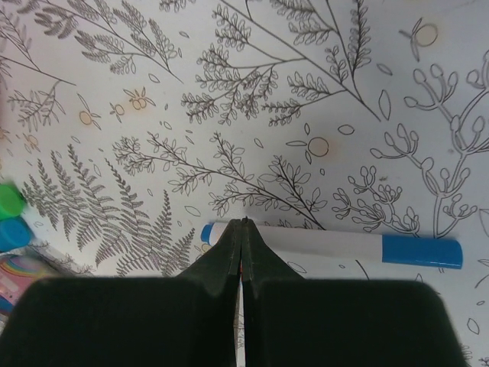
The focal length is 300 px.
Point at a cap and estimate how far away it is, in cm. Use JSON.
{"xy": [11, 202], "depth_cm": 22.5}
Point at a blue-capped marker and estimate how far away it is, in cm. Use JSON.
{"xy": [405, 250], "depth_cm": 13.2}
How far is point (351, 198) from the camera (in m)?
0.137
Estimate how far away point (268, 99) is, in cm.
13.2
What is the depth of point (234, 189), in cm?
15.8
